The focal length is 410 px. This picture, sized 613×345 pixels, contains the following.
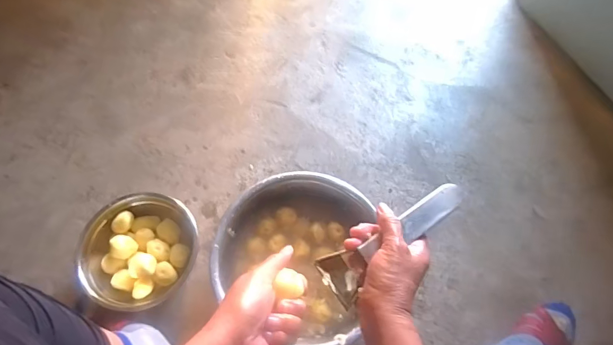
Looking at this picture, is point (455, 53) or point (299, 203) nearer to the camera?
point (299, 203)

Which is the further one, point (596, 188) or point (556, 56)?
point (556, 56)

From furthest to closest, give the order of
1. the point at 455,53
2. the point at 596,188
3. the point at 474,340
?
the point at 455,53, the point at 596,188, the point at 474,340

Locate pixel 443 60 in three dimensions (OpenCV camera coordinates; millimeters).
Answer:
(320, -262, 948)

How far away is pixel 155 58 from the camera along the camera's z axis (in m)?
0.90

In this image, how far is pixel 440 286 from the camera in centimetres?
73.8

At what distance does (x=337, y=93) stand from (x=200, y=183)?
35.3 centimetres

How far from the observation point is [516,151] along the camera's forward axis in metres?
0.84

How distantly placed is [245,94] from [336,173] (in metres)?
0.27

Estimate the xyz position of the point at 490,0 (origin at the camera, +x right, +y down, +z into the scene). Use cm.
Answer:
(46.5, -43.5, 102.7)

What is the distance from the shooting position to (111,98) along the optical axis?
86.2 centimetres

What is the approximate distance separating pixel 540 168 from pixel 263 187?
0.57 metres

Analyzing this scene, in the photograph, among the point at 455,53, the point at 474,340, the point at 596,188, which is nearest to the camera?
the point at 474,340

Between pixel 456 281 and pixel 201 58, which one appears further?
pixel 201 58

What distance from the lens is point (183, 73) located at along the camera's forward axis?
89.1 centimetres

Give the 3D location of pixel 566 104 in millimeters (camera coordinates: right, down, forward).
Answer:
(561, -146, 875)

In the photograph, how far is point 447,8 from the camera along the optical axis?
1.02 m

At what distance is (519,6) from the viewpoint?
1.01 meters

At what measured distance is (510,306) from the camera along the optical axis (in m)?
0.71

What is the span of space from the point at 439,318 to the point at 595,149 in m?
0.48

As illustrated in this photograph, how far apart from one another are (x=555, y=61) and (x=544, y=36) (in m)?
0.10

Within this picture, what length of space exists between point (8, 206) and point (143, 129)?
0.28m

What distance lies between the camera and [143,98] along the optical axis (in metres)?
0.86
